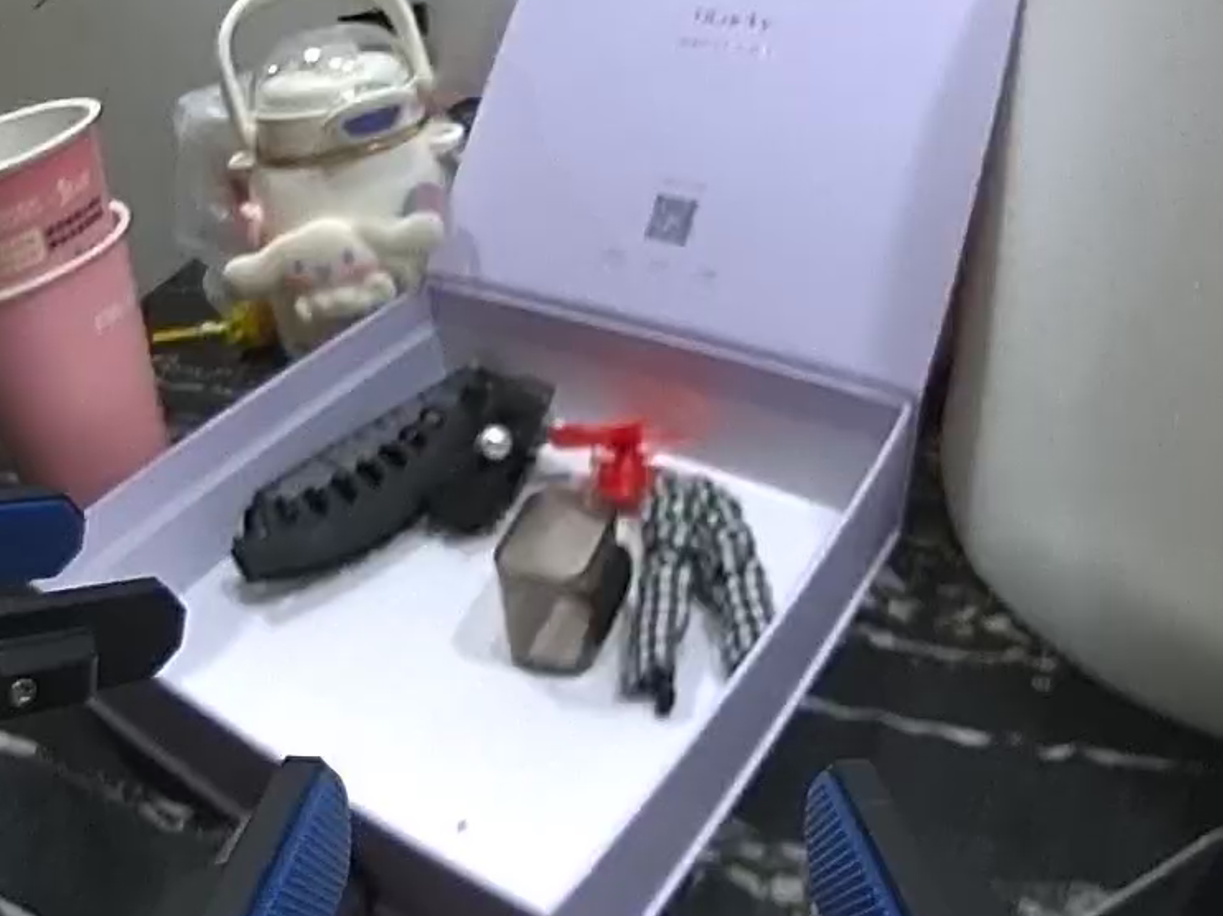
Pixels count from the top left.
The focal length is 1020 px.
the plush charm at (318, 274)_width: 0.05 metres
